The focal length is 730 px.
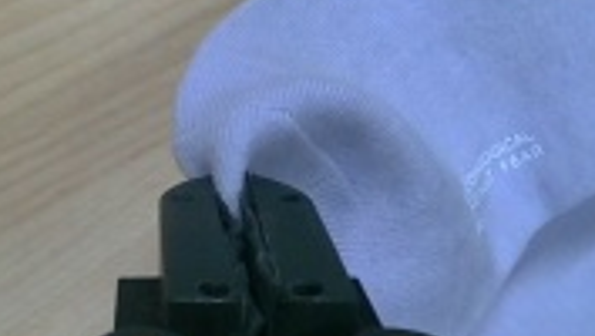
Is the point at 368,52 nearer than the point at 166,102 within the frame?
Yes

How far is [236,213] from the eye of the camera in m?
0.10

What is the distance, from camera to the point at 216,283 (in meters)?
0.08

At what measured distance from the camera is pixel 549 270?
0.20 meters

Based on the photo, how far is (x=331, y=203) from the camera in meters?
0.12

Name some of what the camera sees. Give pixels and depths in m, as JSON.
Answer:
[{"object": "sock", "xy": [532, 82], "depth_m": 0.171}]

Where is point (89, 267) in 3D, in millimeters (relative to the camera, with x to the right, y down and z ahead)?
(-51, 24, 173)

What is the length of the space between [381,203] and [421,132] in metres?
0.02

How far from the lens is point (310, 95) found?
0.11 meters

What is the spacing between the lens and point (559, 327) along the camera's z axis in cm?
19.6

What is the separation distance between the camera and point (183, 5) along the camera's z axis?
22.4cm

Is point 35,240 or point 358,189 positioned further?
point 35,240

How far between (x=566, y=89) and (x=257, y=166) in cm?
9.0

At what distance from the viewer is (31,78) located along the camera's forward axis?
0.20 m

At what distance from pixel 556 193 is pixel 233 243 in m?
0.10

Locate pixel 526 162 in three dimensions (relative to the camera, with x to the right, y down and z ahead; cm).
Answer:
(4.7, -0.1, 16.7)

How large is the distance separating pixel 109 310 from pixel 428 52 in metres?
0.09

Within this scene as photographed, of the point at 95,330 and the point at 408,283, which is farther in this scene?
the point at 95,330
